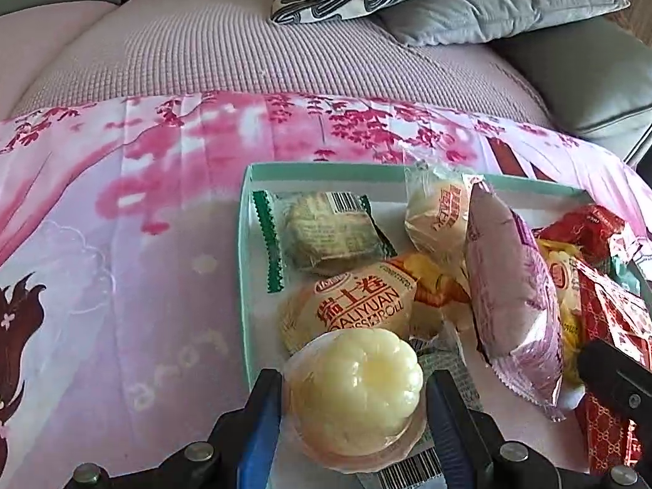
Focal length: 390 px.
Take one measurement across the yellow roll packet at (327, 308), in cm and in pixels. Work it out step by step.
Real size ≈ 6.0 cm
Edges: (281, 314), (414, 297)
Size in the image = √((414 − 281)² + (314 − 297)²) = 134 px
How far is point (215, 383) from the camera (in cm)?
16.9
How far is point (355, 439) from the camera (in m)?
0.097
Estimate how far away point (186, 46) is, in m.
0.348
